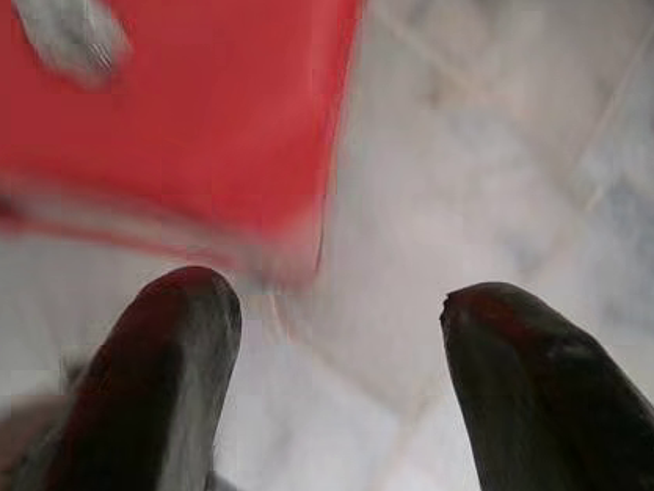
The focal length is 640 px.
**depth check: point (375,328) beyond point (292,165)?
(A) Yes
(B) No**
A

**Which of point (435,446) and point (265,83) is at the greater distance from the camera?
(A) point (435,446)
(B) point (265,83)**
A

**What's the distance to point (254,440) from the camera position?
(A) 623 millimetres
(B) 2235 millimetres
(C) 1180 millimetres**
A

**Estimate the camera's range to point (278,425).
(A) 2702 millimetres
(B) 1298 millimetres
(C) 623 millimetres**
C

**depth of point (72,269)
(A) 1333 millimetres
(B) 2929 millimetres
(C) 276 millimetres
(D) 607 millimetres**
D

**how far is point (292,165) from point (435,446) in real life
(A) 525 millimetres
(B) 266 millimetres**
A

